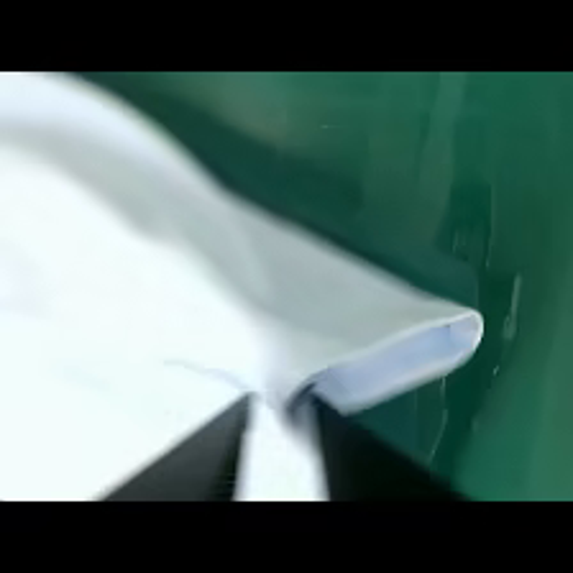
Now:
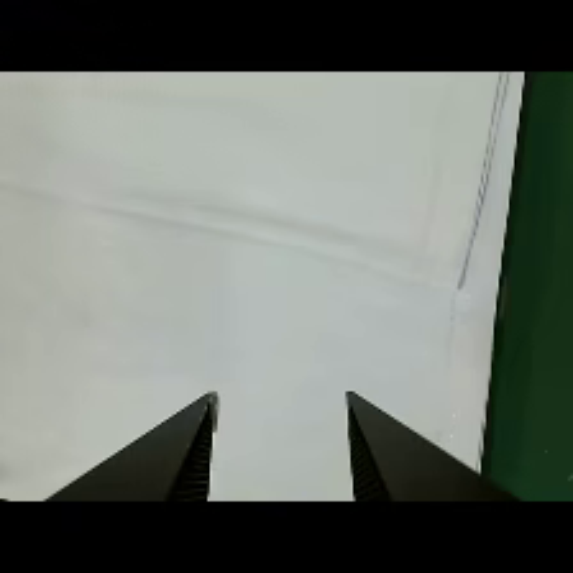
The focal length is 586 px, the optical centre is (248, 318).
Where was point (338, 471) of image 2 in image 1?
out of view
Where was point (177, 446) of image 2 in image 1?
on the gripper
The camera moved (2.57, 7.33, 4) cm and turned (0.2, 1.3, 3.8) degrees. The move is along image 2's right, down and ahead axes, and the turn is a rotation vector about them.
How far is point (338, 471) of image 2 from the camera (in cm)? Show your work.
Same point in image 1: out of view, so can't triangulate
Estimated depth ≈ 33.8 cm
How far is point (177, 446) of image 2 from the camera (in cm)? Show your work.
Same point in image 1: it moves with the camera, so can't triangulate
Estimated depth ≈ 12.9 cm
